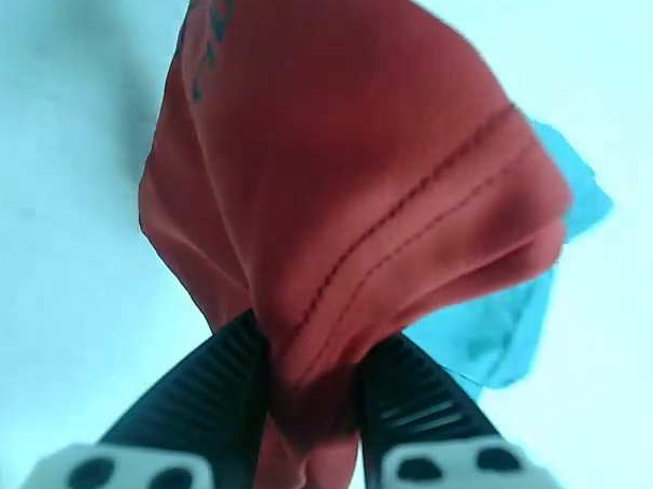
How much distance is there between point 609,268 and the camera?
0.32 meters

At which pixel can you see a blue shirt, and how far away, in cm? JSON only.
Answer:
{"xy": [522, 320], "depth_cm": 31.1}

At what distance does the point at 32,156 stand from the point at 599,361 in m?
0.36

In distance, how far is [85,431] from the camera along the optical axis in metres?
0.26

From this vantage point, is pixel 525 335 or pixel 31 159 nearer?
pixel 31 159

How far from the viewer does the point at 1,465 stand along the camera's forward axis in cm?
24.8

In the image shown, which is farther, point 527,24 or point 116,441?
point 527,24

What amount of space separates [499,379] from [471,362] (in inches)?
0.97

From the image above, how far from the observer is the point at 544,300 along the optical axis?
313 mm

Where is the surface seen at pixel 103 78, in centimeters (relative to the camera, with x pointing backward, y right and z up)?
(-23.5, -10.6, 7.9)

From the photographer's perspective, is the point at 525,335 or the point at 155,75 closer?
the point at 155,75

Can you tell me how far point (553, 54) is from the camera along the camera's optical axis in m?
0.29

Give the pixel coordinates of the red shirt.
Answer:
(339, 180)

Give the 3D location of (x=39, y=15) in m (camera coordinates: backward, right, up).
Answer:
(-0.226, -0.132, 0.105)

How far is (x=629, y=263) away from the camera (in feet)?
1.07

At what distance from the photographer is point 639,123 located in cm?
31.0

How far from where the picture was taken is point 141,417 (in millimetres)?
87

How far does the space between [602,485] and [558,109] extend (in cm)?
27.0

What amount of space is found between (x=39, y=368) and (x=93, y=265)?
0.06 metres
